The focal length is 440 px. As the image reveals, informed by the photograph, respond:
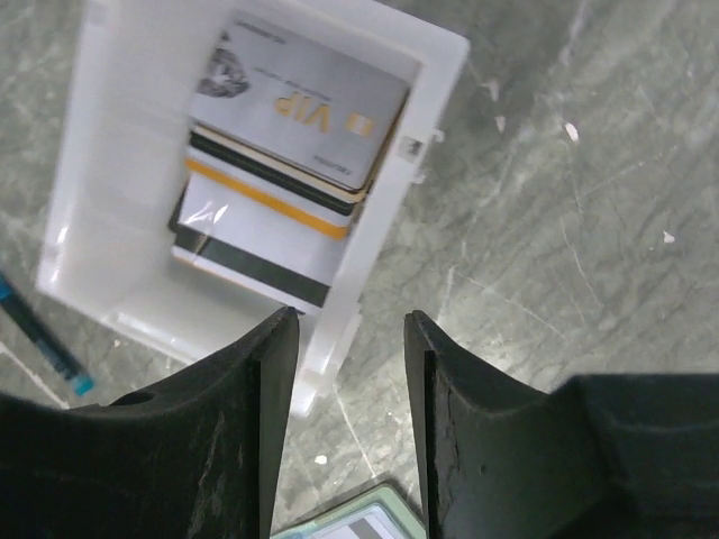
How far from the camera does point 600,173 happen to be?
7.97 inches

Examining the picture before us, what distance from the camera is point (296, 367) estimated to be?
165 mm

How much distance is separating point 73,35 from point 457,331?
25.2 cm

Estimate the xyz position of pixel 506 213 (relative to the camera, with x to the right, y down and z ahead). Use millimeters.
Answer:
(67, -25, 214)

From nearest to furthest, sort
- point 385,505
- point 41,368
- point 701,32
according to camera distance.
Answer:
point 701,32 < point 385,505 < point 41,368

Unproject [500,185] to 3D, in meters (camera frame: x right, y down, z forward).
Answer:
(0.063, -0.039, 0.211)

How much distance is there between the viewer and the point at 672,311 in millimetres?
213

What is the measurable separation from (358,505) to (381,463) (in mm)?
34

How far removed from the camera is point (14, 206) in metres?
0.26

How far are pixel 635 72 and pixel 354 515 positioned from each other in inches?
10.95

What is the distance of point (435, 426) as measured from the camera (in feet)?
0.33

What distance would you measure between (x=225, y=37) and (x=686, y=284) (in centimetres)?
25.2

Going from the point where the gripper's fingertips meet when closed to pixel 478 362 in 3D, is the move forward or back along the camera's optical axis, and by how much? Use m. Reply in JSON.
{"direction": "back", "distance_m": 0.053}

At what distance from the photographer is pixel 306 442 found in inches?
10.53

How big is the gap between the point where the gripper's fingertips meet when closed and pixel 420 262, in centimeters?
8.5

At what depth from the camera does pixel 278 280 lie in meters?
0.23

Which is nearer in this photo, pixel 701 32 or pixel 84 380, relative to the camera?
pixel 701 32

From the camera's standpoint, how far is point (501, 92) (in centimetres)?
20.1

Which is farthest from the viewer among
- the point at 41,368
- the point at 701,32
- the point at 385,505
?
the point at 41,368

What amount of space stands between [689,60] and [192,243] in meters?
0.24

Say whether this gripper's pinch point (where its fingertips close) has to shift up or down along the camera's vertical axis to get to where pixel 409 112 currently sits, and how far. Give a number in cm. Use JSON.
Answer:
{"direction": "up", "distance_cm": 6.5}

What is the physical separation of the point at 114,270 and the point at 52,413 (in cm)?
18.7

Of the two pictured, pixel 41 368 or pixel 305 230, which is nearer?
pixel 305 230

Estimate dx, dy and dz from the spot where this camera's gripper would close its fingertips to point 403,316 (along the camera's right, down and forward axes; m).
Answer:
(0.022, 0.010, 0.087)

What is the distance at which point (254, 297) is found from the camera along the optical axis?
246mm

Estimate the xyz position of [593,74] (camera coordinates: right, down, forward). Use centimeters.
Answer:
(9.9, -8.4, 19.3)

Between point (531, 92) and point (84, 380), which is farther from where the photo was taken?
point (84, 380)
